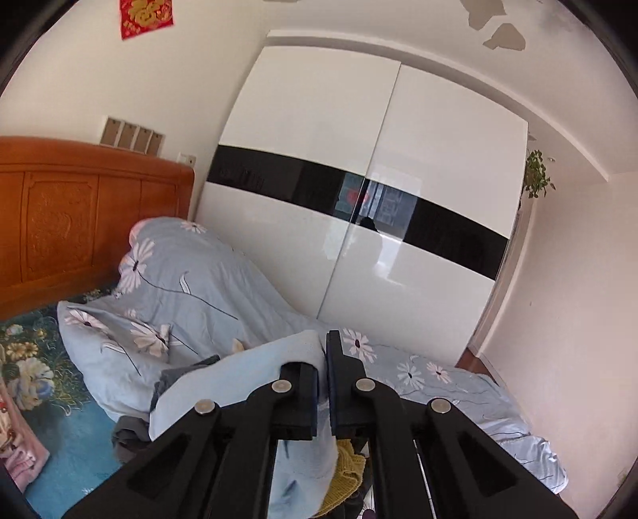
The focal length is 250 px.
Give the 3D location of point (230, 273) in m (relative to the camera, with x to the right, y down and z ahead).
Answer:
(-0.325, -0.003, 0.870)

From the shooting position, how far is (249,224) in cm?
155.9

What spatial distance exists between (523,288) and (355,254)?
7.905ft

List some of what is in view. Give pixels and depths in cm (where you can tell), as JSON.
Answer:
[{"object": "white wardrobe", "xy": [379, 208], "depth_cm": 139.1}, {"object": "light blue garment", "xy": [239, 383]}]

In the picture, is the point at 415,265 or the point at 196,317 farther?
the point at 415,265

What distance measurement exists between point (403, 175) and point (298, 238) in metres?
0.765

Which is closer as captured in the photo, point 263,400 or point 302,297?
point 263,400

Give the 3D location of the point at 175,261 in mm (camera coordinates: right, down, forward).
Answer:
(-529, -49, 797)

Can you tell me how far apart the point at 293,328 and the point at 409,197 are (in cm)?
101.1

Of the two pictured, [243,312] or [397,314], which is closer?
[243,312]

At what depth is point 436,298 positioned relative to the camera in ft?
4.631

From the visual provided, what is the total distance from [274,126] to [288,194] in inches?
19.93

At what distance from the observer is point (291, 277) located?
1.563 metres

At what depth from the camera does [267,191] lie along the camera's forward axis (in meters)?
1.498

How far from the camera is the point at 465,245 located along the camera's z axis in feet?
4.331

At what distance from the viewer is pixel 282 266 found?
1.563 m

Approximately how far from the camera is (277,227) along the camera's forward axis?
1.525m

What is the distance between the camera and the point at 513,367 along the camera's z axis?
1.952 m
